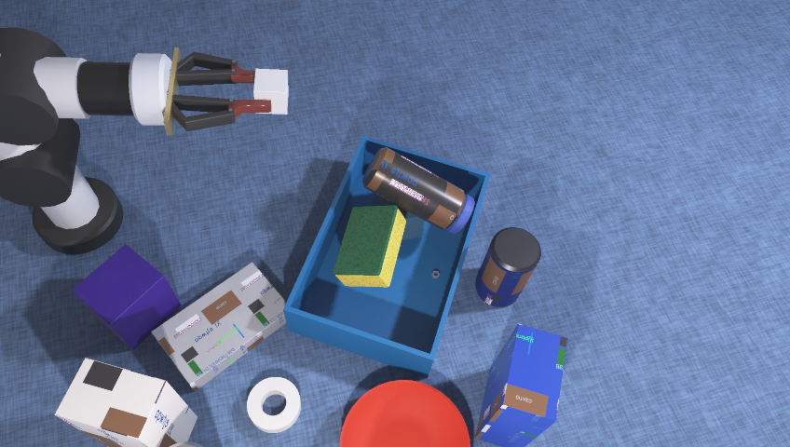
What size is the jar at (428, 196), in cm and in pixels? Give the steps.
True span ~ 15.3 cm
Edge pixels: (370, 164), (469, 218)
Apparent span = sqrt((469 - 370)**2 + (218 - 164)**2) = 113 px
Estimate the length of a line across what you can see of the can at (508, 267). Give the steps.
True span ~ 6.2 cm
Edge pixels: (486, 256), (529, 278)
Apparent span = sqrt((529 - 486)**2 + (278 - 256)**2) = 48 px
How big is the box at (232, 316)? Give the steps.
True span ~ 15.7 cm
Edge pixels: (172, 361), (273, 287)
Apparent span = sqrt((273 - 172)**2 + (361 - 287)**2) = 125 px
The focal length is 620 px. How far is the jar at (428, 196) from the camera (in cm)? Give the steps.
Distance = focal length * true span / apparent span = 620 * 15.3 / 113 = 83.9 cm
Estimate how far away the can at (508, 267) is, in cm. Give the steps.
Distance = focal length * true span / apparent span = 620 * 6.2 / 48 = 80.1 cm
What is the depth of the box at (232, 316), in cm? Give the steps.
Distance = focal length * true span / apparent span = 620 * 15.7 / 125 = 77.9 cm
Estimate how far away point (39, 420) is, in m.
0.77
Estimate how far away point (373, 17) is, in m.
1.18
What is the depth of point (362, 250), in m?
0.81
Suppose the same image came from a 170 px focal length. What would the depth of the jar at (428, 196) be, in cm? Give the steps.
Distance = focal length * true span / apparent span = 170 * 15.3 / 113 = 23.0 cm
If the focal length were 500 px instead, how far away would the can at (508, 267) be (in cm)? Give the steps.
Distance = focal length * true span / apparent span = 500 * 6.2 / 48 = 64.6 cm
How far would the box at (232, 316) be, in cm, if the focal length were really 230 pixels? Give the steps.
Distance = focal length * true span / apparent span = 230 * 15.7 / 125 = 28.9 cm
